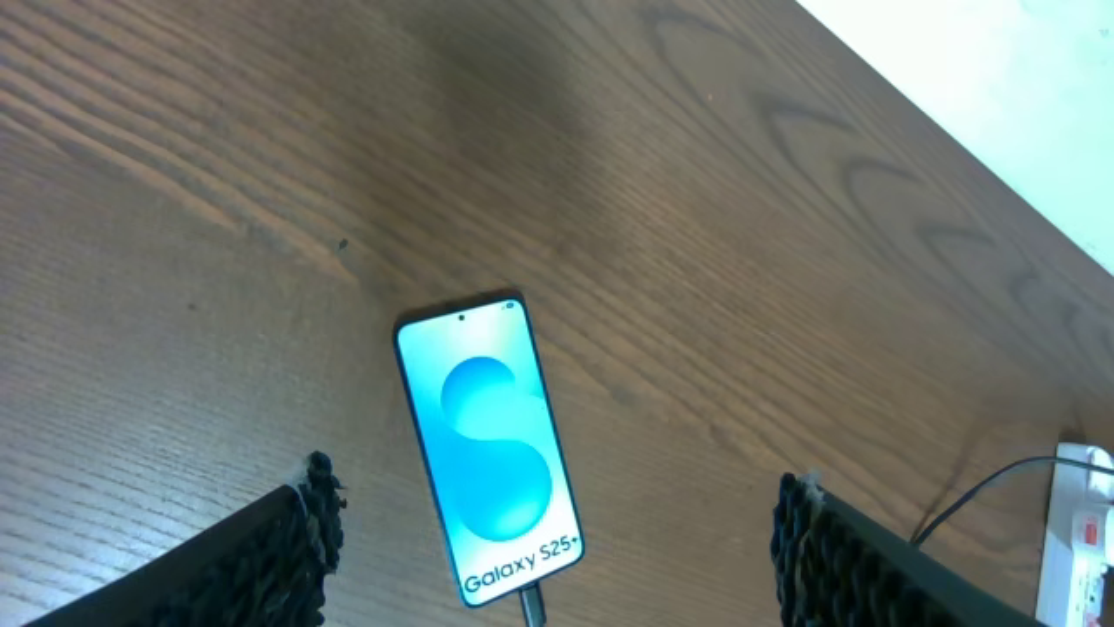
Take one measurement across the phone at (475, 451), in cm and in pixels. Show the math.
Actual size ≈ 7.3 cm
Opposite edges: (425, 464), (555, 431)
Size in the image = √((555 - 425)² + (464 - 431)²) = 134 px
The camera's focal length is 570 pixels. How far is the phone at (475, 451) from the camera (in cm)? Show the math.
Depth = focal length · actual size / size in the image = 570 · 7.3 / 134 = 31.1 cm
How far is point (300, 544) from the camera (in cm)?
9.0
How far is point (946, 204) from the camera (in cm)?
50.3
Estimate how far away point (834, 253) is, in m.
0.439
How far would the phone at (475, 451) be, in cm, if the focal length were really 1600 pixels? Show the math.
Depth = focal length · actual size / size in the image = 1600 · 7.3 / 134 = 87.2 cm
